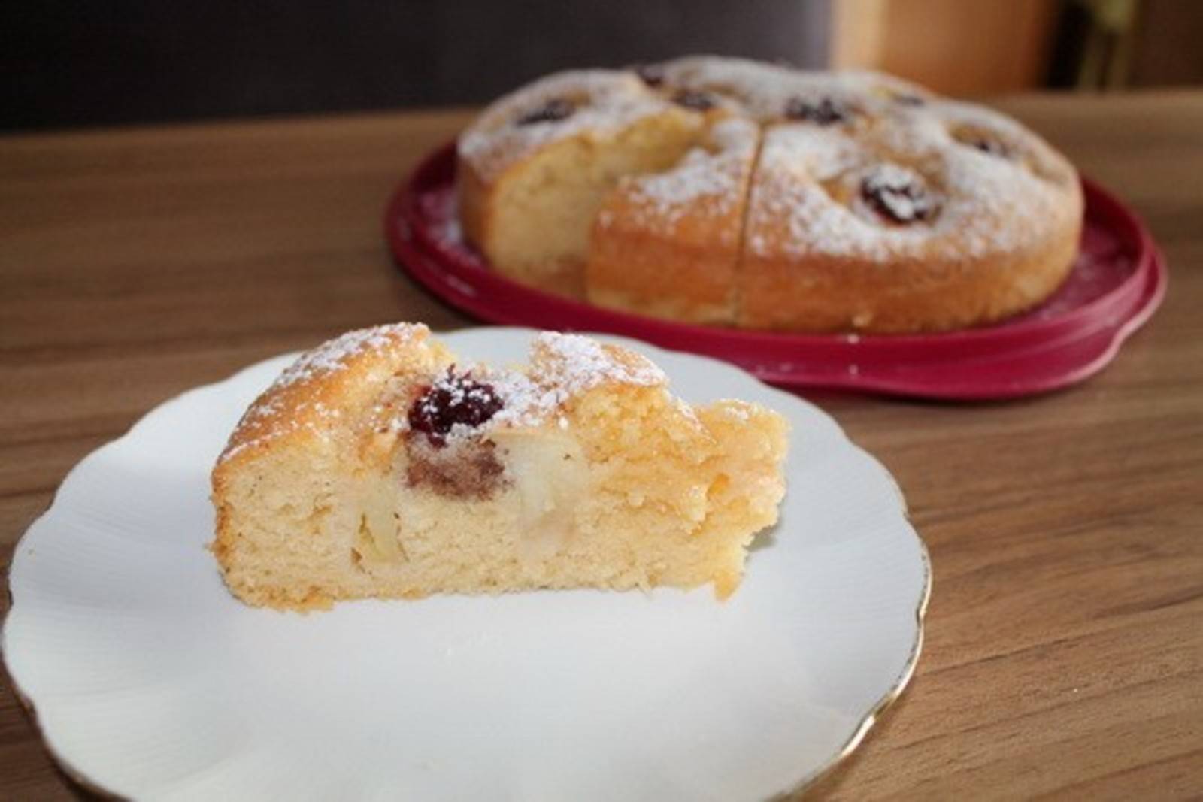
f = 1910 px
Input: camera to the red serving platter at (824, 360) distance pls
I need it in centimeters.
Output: 64.0
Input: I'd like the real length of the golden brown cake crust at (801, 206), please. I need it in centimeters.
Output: 22.4
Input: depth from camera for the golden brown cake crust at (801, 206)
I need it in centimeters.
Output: 67.1
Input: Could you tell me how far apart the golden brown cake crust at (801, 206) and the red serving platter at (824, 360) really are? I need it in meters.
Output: 0.063
